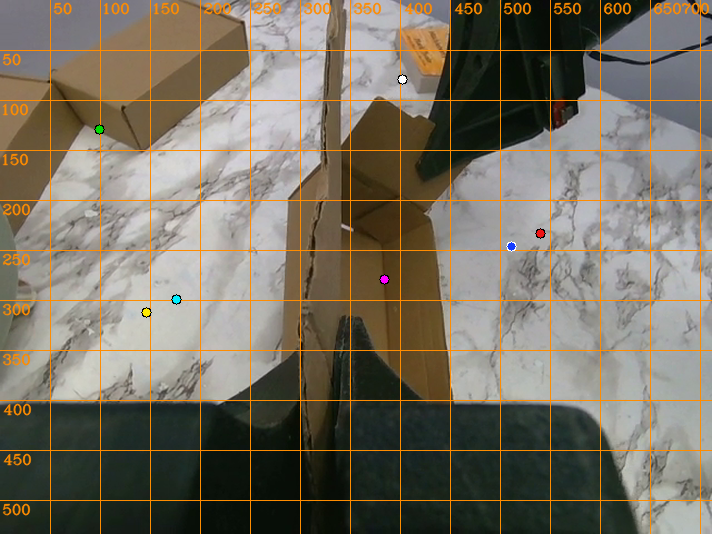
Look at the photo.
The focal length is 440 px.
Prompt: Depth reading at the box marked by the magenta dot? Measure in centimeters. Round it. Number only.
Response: 33

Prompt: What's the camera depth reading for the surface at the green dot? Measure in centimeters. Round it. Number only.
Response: 43

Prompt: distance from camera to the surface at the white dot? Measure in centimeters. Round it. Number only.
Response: 53

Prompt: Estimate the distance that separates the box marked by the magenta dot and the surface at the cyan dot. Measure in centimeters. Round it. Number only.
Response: 17

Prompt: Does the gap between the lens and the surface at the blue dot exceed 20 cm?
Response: Yes

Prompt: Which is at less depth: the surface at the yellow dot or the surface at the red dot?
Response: surface at the yellow dot

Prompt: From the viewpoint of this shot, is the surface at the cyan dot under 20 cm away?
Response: No

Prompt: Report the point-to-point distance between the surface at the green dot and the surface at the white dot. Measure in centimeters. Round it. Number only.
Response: 34

